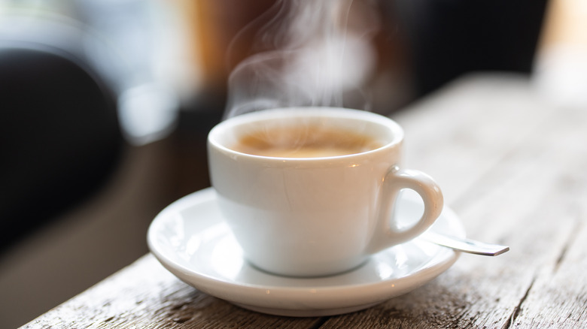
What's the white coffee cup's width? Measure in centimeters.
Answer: I'd put it at 9.7 centimeters.
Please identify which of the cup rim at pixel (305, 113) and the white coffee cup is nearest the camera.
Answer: The white coffee cup is nearer.
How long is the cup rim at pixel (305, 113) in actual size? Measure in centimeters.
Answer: Approximately 9.1 centimeters.
